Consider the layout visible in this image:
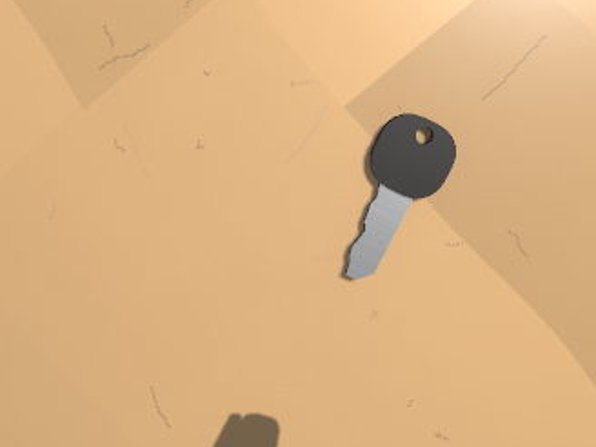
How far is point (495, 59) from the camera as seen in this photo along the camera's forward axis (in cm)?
19.6

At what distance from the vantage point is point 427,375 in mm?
208

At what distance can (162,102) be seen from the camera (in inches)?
7.66

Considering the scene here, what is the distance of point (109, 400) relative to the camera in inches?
8.11

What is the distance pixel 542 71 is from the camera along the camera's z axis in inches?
7.77

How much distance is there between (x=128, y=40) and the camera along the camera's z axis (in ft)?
0.629

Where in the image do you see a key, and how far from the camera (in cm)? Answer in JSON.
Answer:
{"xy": [398, 184], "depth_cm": 19.7}
